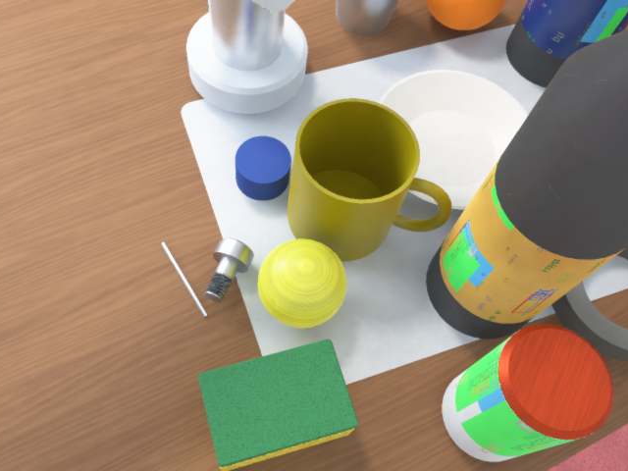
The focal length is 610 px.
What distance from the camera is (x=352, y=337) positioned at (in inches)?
18.88

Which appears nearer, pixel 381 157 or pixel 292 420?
pixel 292 420

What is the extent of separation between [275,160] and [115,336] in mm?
190

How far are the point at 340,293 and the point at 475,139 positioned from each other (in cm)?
22.2

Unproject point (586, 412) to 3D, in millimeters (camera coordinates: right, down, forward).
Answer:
(150, 98, 348)

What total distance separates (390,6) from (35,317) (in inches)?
16.57

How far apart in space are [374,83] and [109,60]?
0.839ft

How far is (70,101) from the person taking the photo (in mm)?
552

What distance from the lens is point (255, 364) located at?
1.388 feet

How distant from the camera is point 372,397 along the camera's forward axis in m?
0.461

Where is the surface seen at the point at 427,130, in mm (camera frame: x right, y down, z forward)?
(104, -96, 569)

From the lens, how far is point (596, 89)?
281mm

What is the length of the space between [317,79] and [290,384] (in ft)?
0.996

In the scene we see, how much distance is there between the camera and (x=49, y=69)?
0.566 meters

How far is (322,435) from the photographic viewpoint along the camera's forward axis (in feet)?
1.336

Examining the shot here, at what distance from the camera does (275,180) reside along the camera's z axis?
19.74 inches

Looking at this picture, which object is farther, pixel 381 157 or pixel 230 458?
pixel 381 157

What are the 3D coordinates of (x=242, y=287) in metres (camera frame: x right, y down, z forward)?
(-0.057, 0.042, 0.488)

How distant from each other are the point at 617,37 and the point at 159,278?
0.352 m

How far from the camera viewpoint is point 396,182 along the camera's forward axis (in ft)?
1.626
